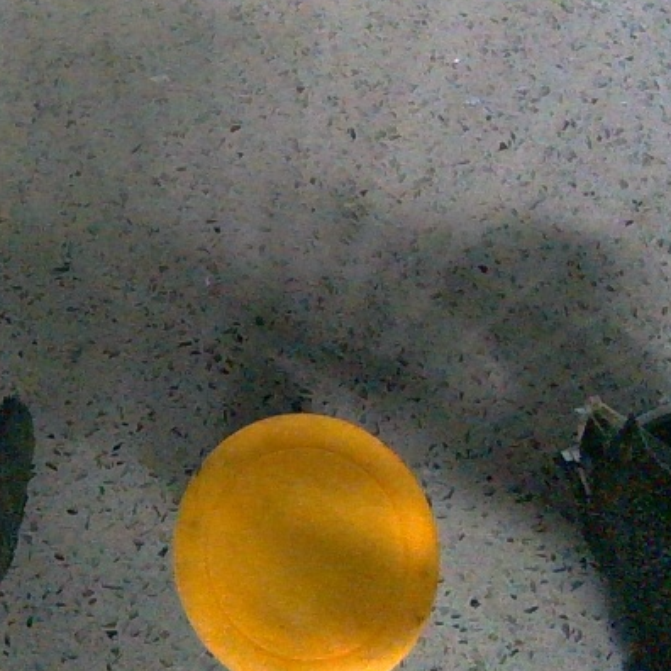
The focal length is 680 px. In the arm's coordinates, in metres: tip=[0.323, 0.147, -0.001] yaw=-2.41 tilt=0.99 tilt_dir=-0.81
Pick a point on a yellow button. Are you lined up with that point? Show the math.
Yellow button: pixel (305, 551)
Spot straight below the gripper: (299, 424)
Gap right in the image ≈ 0.000 m
Gap up in the image ≈ -0.018 m
Image right, in the arm's axes = (cos(yaw), sin(yaw)) = (cos(-2.41), sin(-2.41)) = (-0.744, -0.668)
Image up, in the arm's axes = (-sin(yaw), cos(yaw)) = (0.668, -0.744)
Move = gap right × image right + gap up × image up = 0.000 × (-0.744, -0.668) + (-0.018) × (0.668, -0.744) = (-0.012, 0.013) m
New position = tip + move = (0.323, 0.147) + (-0.012, 0.013) = (0.311, 0.160) m
Length of the move = √((-0.012)² + 0.013²) = 0.018 m
Lined up (within 0.02 m)? 0.018 < 0.02, so yes
